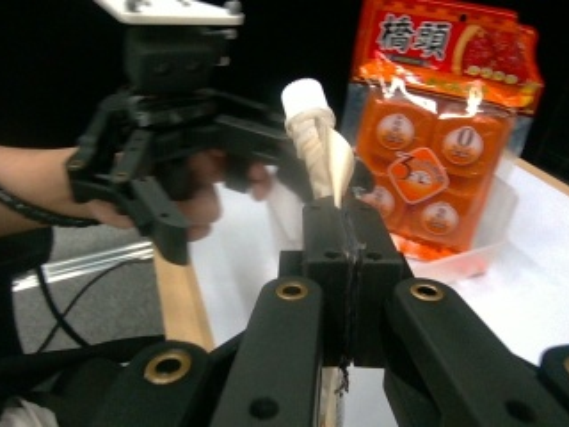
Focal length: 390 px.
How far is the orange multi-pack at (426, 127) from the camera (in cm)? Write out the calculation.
Physical size ~ 16.3 cm
Edge pixels: (346, 115), (507, 141)
Apparent size = sqrt((507 - 346)**2 + (141 - 115)**2) = 163 px
Depth = focal length * physical size / apparent size = 390 * 16.3 / 163 = 39.0 cm
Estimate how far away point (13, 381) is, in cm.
35.1
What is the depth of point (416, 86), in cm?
38.9
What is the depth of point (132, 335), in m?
1.145
